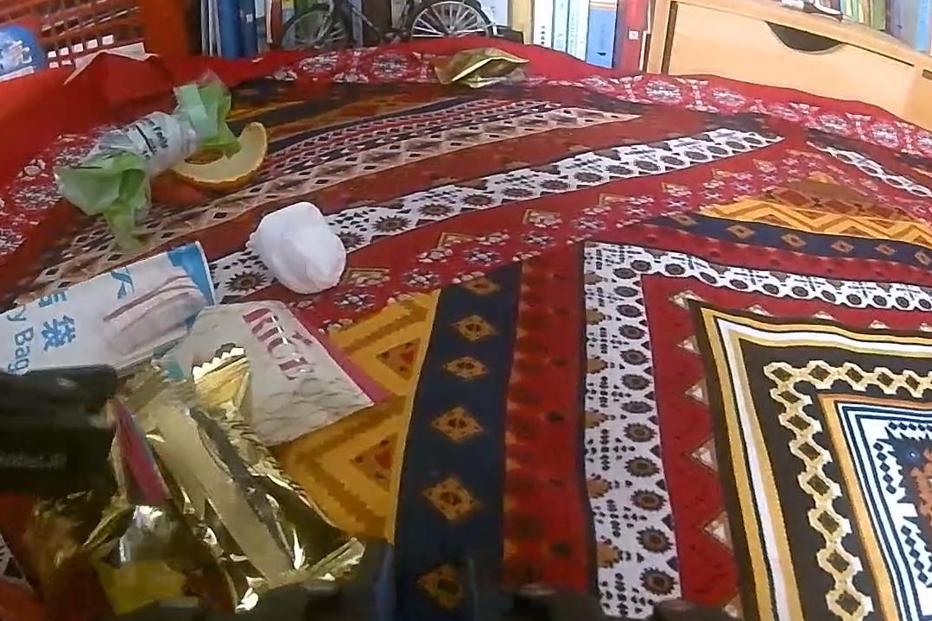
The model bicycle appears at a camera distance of 447 mm.
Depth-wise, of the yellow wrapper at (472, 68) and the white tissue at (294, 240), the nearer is the white tissue.
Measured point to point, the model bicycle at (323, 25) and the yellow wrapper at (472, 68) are 132 mm apart.
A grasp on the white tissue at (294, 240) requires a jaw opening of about 29 mm.
